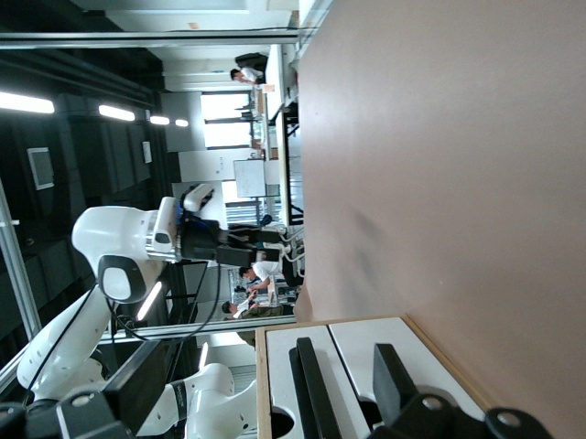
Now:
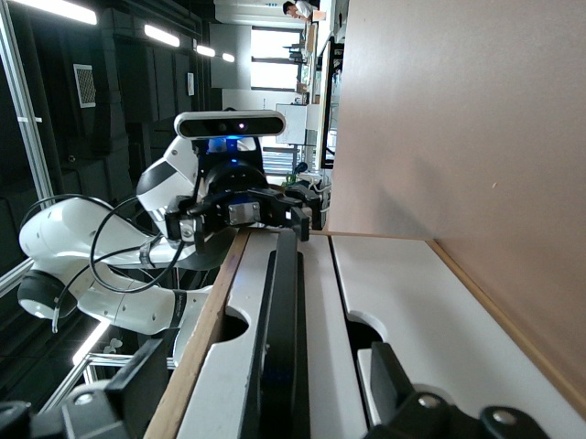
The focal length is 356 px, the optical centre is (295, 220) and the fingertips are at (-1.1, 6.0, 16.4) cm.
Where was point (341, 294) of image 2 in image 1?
[350, 380]
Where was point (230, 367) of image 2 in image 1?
out of view
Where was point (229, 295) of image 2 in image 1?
[271, 397]
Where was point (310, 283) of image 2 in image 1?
[326, 374]
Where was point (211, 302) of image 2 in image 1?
[261, 405]
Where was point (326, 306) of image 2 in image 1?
[343, 394]
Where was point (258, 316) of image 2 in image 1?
[299, 411]
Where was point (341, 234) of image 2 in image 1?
[336, 322]
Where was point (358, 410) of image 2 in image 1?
out of view
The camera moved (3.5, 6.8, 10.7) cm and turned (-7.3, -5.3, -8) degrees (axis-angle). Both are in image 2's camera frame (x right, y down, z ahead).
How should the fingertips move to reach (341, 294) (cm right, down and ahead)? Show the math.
Match in image 1: (350, 380)
Lens distortion: small
Corrected for the turn = (350, 380) rotated by (7.3, 5.3, 8) degrees = (362, 338)
Shift in y = 338 - 294 = 44 px
Pixels from centre = 338 - 220 = 118 px
Depth = (focal length × move down - pixels from centre × move ahead) / shift = (356 × 6.8 - 118 × 10.7) / 44 = (2420.8 - 1262.6) / 44 = 1158.2 / 44 = 26.3 cm
Right of the camera = (x - centre x) × depth / focal length = (341 - 295) × 26.3 / 356 = 3.4 cm
Down from the camera = (y - centre y) × depth / focal length = (294 - 220) × 26.3 / 356 = 5.5 cm
Offset = (right, down, depth) - fingertips = (3.4, 5.5, 26.3) - (-1.1, 6.0, 16.4) = (4.5, -0.5, 9.9) cm
Would the fingertips close on that exact spot? no
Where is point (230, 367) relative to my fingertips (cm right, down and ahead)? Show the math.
Match in image 1: out of view, so can't triangulate
Depth by eye ≈ 17.8 cm
Right of the camera = (x - centre x) × depth / focal length = (230 - 295) × 17.8 / 356 = -3.2 cm
Down from the camera = (y - centre y) × depth / focal length = (367 - 220) × 17.8 / 356 = 7.3 cm
Offset = (right, down, depth) - fingertips = (-3.2, 7.3, 17.8) - (-1.1, 6.0, 16.4) = (-2.1, 1.3, 1.4) cm
Would the fingertips close on that exact spot? maybe
